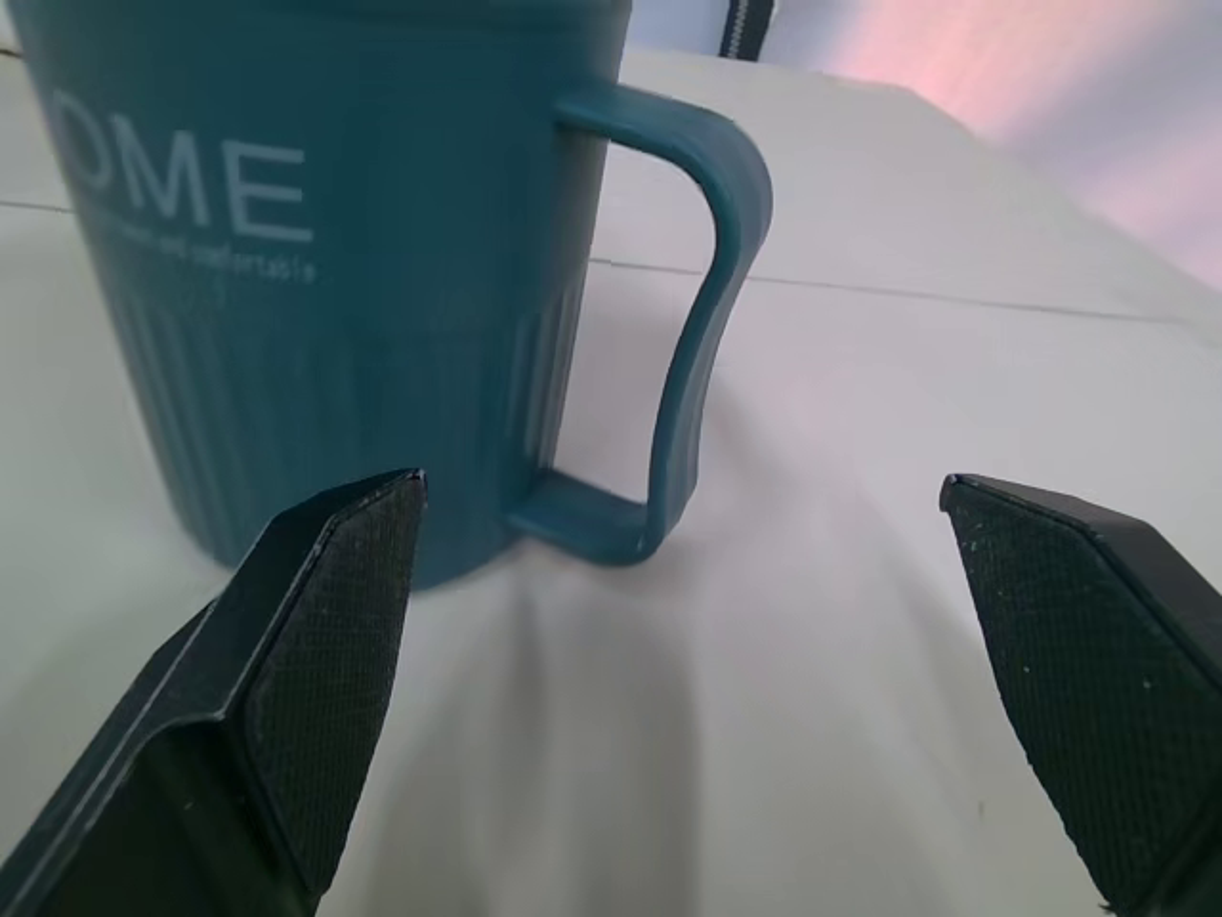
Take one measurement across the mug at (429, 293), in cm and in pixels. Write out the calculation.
Physical span ~ 9.4 cm
Endpoints: (104, 293), (736, 293)
Span in pixels = 736 - 104 = 632 px
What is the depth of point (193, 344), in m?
0.105
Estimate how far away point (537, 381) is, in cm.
13.3
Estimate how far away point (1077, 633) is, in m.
0.073
